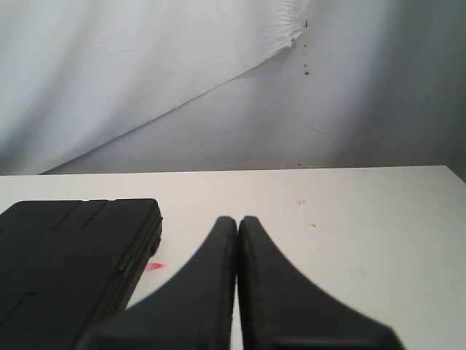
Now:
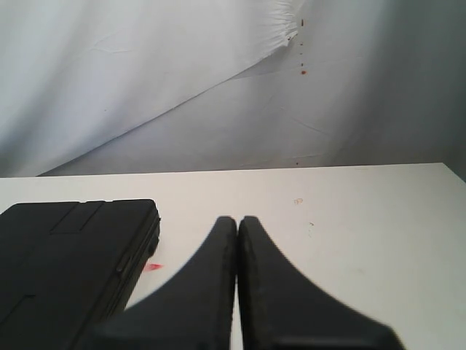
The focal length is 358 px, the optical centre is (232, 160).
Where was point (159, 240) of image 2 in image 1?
[160, 240]
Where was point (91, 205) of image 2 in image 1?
[94, 203]
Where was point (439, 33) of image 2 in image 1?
[443, 35]
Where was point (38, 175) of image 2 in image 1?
[40, 173]
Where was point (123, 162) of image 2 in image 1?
[125, 161]
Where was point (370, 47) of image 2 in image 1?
[374, 48]
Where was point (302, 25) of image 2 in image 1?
[306, 26]
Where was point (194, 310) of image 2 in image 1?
on the gripper
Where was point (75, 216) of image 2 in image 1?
[77, 215]
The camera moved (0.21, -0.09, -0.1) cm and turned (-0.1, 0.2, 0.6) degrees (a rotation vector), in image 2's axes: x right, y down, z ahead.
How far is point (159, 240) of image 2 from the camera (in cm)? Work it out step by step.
Same point in image 1: (160, 240)
Lens distortion: small
Corrected for the turn = (160, 240) rotated by (0.1, -0.2, -0.6) degrees = (160, 240)
Disparity in x = 160 - 159 = 1 px, too small to triangulate
Estimated depth ~ 51.9 cm
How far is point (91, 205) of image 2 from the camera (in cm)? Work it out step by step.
Same point in image 1: (94, 203)
Lens distortion: small
Corrected for the turn = (94, 203) rotated by (0.1, -0.2, -0.6) degrees = (93, 204)
Disparity in x = 93 - 91 = 2 px, too small to triangulate
Estimated depth ~ 51.0 cm
